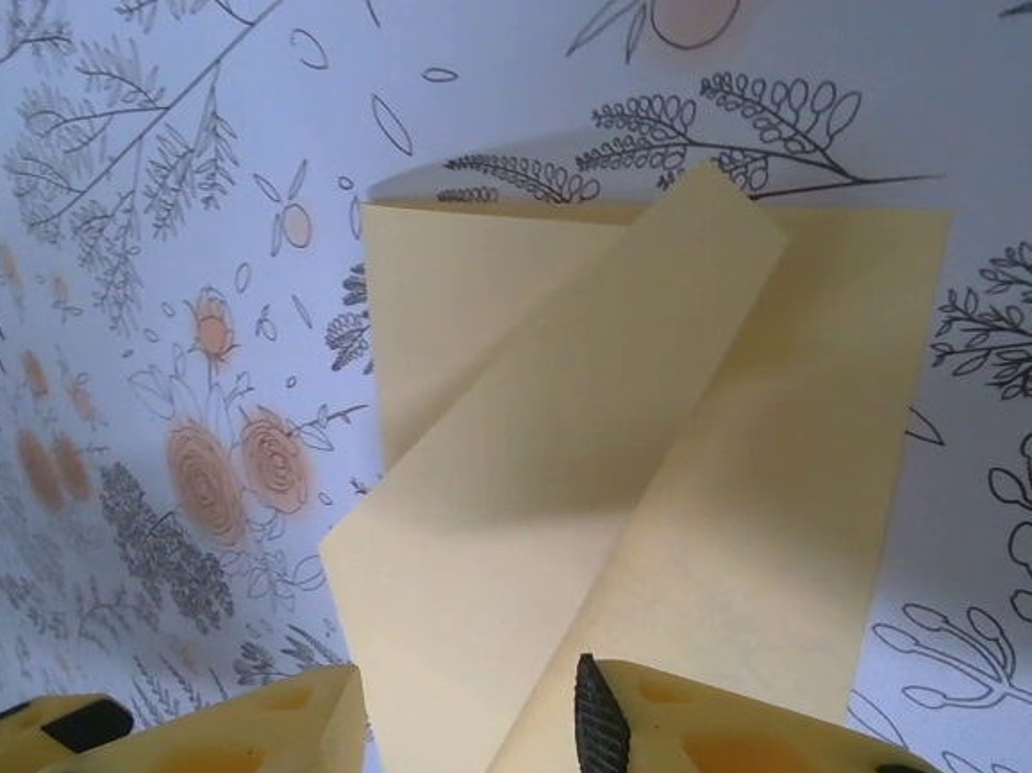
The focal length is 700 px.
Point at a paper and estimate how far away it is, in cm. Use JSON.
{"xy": [490, 527], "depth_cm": 12.5}
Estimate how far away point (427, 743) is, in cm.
15.7
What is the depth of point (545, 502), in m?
0.117
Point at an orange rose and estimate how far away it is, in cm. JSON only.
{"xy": [272, 450], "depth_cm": 18.1}
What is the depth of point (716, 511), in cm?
10.6
